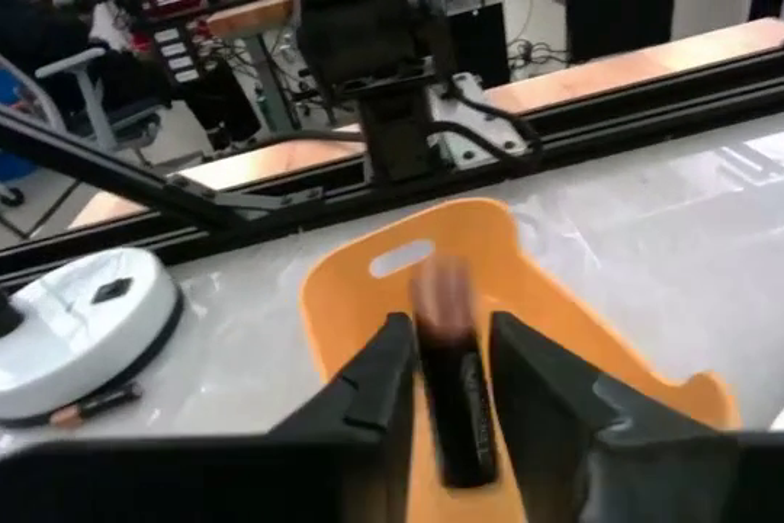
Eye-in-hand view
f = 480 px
1. Measuring how far the white disc is from the Duracell battery at pixel (439, 289), with the tape's end hooked on the white disc, which way does the tape run across the photo: left or right?
right
2. Someone meant to say 'the right one' of the Duracell battery at pixel (439, 289) and the white disc, as the camera sees them, but said 'the left one' by mistake. Which did they intend, the Duracell battery at pixel (439, 289) or the white disc?
the Duracell battery
3. If the photo were rotated 90 degrees clockwise, which would be further right: the Duracell battery at pixel (439, 289) or the white disc?
the Duracell battery
4. If a point cloud filter discards everything nearer than a cutoff distance, which of the white disc or the Duracell battery at pixel (439, 289) could survive while the other is cut?
the white disc
5. If an ultrasonic sensor beside the lens pinged both, which echo would return last: the Duracell battery at pixel (439, 289) or the white disc?
the white disc
